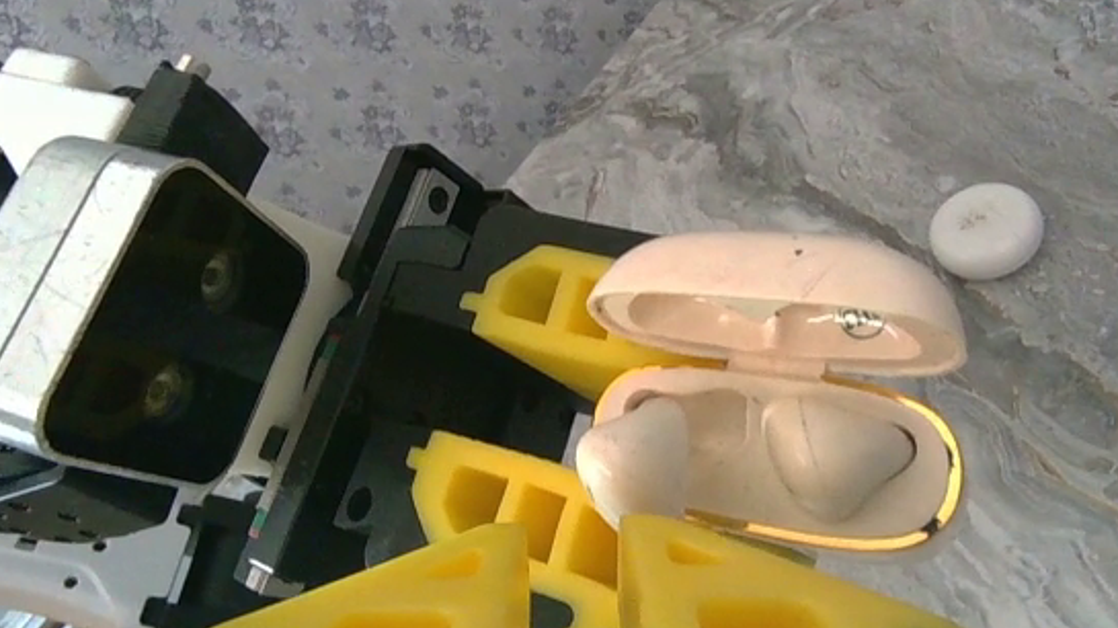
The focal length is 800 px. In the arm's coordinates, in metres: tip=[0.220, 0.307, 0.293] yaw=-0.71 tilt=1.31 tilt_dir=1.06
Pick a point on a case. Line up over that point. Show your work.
Case: pixel (788, 448)
Where the gripper would land: below the picture
Error right in the picture ≈ 0.023 m
Error up in the picture ≈ 0.015 m
Picture right, in the arm's axes = (cos(yaw), sin(yaw)) = (cos(-0.71), sin(-0.71)) = (0.758, -0.652)
Picture up, in the arm's axes = (-sin(yaw), cos(yaw)) = (0.652, 0.758)
Move = error right × picture right + error up × picture up = 0.023 × (0.758, -0.652) + 0.015 × (0.652, 0.758) = (0.027, -0.004) m
Target = tip + move = (0.220, 0.307) + (0.027, -0.004) = (0.247, 0.303) m
Length of the move = √(0.027² + (-0.004)²) = 0.027 m
Lined up before moving (within 0.02 m)? 0.027 ≥ 0.02, so no
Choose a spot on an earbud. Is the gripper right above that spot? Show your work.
Earbud: pixel (833, 456)
Where the gripper would land: below the picture
Error right in the picture ≈ 0.028 m
Error up in the picture ≈ 0.012 m
Picture right, in the arm's axes = (cos(yaw), sin(yaw)) = (cos(-0.71), sin(-0.71)) = (0.758, -0.652)
Picture up, in the arm's axes = (-sin(yaw), cos(yaw)) = (0.652, 0.758)
Move = error right × picture right + error up × picture up = 0.028 × (0.758, -0.652) + 0.012 × (0.652, 0.758) = (0.029, -0.009) m
Target = tip + move = (0.220, 0.307) + (0.029, -0.009) = (0.249, 0.298) m
Length of the move = √(0.029² + (-0.009)²) = 0.030 m
Lined up (within 0.02 m)? 0.030 ≥ 0.02, so no
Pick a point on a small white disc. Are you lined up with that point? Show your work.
Small white disc: pixel (987, 230)
Where the gripper would land: below the picture
Error right in the picture ≈ 0.061 m
Error up in the picture ≈ 0.230 m
Picture right, in the arm's axes = (cos(yaw), sin(yaw)) = (cos(-0.71), sin(-0.71)) = (0.758, -0.652)
Picture up, in the arm's axes = (-sin(yaw), cos(yaw)) = (0.652, 0.758)
Move = error right × picture right + error up × picture up = 0.061 × (0.758, -0.652) + 0.230 × (0.652, 0.758) = (0.196, 0.135) m
Target = tip + move = (0.220, 0.307) + (0.196, 0.135) = (0.416, 0.442) m
Length of the move = √(0.196² + 0.135²) = 0.238 m
Lined up (within 0.02 m)? 0.238 ≥ 0.02, so no
